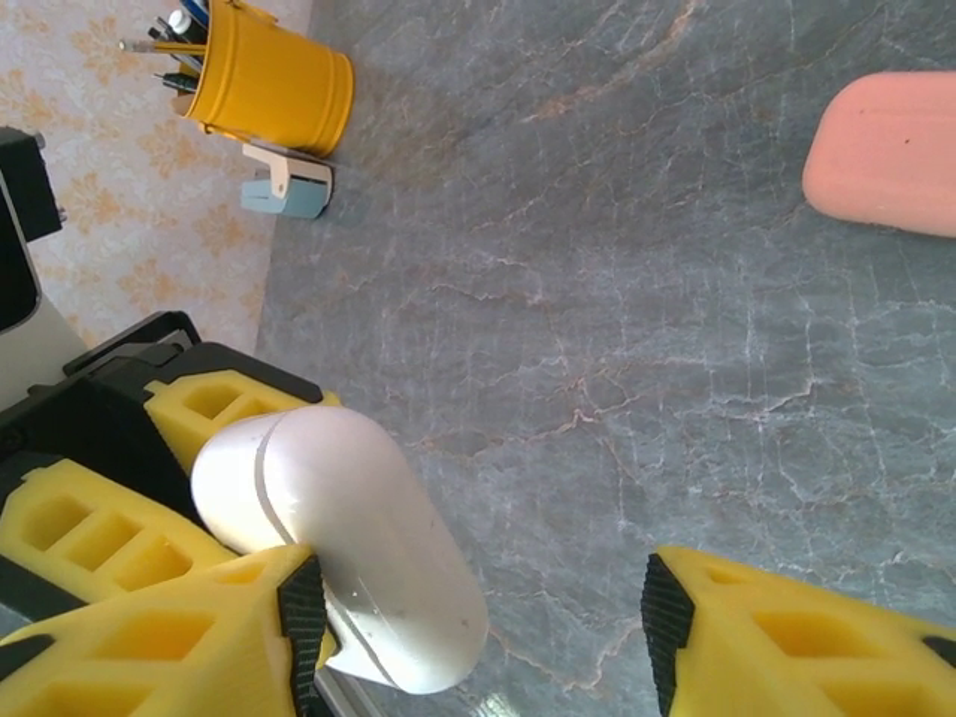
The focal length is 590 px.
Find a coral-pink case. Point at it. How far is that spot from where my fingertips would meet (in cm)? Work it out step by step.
Where the fingertips would meet: at (486, 573), depth ≈ 9.3 cm
Coral-pink case: at (889, 150), depth ≈ 17.2 cm
Forward = object depth − fingertip depth = 17.2 − 9.3 = 7.9 cm
Right of the fingertips ≈ 12.0 cm
Down from the fingertips ≈ -9.6 cm
Straight-line distance = √(forward² + right² + down²) = √(7.9² + 12.0² + (-9.6)²) = 17.3 cm
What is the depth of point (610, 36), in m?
0.283
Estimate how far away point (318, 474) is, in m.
0.087
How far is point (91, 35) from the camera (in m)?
0.538
